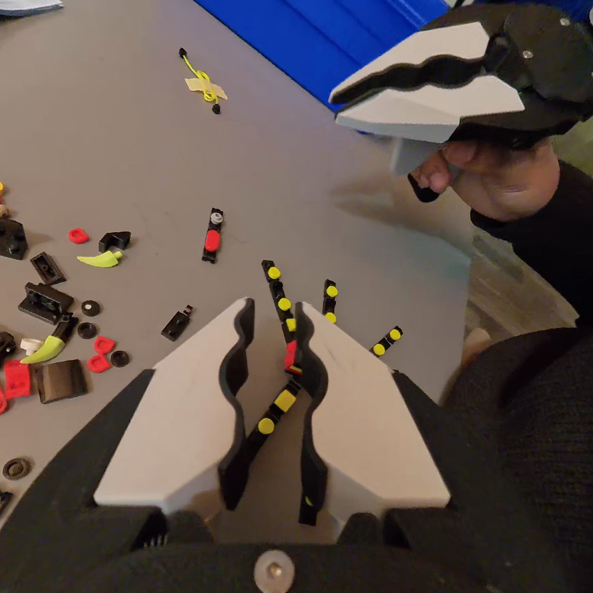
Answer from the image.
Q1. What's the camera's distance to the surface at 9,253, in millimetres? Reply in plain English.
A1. The estimated depth of the surface at 9,253 from the camera is 159 millimetres.

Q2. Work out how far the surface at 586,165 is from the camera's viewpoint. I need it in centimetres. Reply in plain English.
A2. The surface at 586,165 lies at roughly 381.1 centimetres from the camera.

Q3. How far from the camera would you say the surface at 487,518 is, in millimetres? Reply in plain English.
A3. Along the camera's viewing axis, the surface at 487,518 is 58 millimetres out.

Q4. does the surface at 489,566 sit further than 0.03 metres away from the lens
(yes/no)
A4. Yes

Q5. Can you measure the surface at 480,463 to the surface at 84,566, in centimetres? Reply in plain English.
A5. Going straight from the surface at 480,463 to the surface at 84,566 covers 7.6 centimetres.

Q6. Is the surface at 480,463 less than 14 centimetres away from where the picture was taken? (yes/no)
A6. Yes

